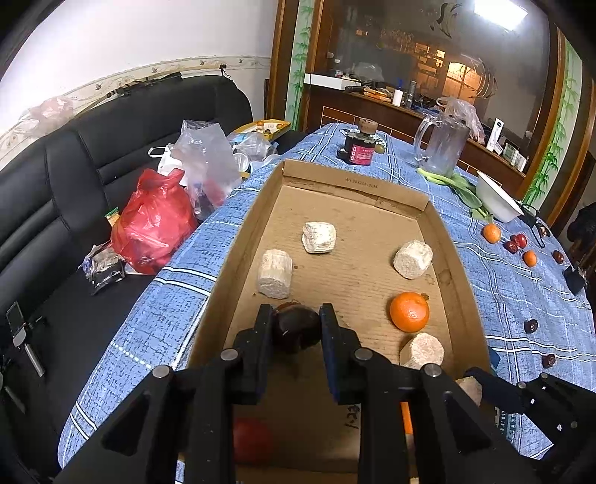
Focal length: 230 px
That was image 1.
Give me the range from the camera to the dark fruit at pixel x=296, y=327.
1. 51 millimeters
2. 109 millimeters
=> 2
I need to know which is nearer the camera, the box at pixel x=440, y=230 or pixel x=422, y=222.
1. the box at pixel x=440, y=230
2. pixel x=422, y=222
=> 1
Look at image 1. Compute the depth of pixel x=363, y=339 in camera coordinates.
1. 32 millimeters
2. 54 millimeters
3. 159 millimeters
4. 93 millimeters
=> 3
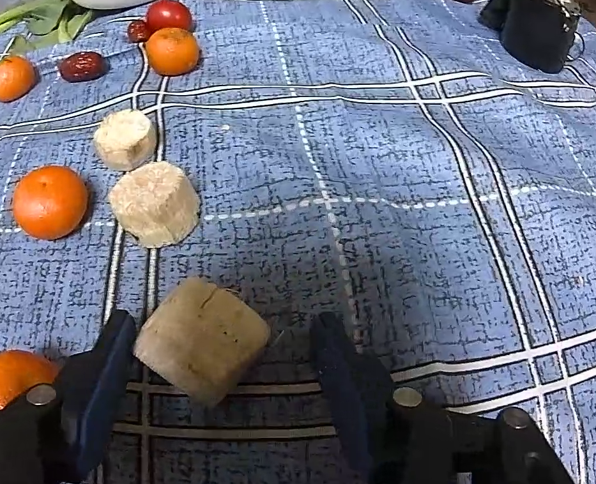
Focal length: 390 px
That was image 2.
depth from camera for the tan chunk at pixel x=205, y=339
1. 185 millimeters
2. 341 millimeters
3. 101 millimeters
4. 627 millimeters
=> 3
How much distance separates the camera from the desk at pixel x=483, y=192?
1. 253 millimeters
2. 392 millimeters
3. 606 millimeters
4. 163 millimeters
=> 4
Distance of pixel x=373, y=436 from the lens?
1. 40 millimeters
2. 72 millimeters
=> 2
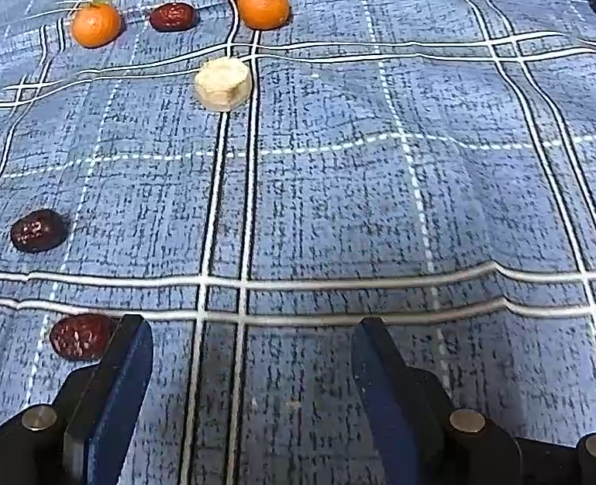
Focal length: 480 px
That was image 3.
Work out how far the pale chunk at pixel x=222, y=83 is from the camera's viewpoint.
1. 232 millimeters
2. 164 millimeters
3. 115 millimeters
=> 1
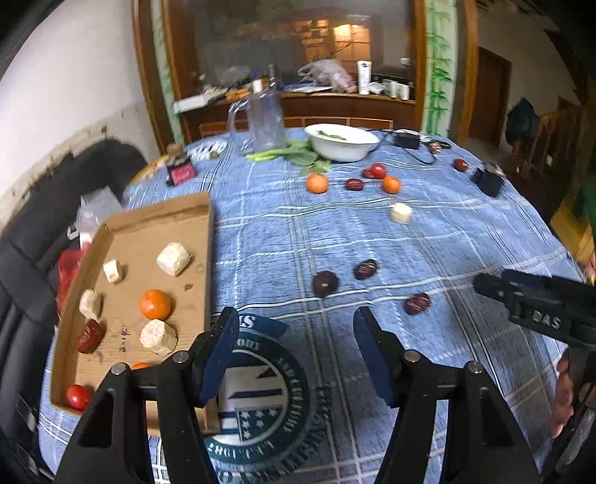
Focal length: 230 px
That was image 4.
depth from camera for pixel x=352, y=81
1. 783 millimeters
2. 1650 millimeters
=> 1
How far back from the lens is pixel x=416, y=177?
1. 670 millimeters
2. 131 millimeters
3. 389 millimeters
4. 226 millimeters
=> 3
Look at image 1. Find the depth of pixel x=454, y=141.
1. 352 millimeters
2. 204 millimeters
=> 1
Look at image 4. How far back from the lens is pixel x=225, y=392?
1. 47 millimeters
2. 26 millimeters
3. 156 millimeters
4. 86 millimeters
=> 3
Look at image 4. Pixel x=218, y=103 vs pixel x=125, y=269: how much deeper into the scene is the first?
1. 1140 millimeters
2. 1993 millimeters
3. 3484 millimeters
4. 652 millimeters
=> 4
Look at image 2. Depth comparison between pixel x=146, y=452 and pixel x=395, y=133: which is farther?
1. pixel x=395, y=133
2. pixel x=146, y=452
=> 1
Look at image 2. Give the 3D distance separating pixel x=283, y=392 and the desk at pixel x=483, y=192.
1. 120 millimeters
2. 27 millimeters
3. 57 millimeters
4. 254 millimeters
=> 1
